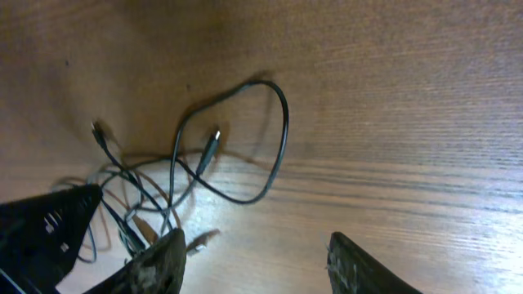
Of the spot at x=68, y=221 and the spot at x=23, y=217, the spot at x=23, y=217 is higher.
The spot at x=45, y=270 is 10.4cm above the work surface.
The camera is 17.7cm above the work surface.
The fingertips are 10.8cm off the work surface.
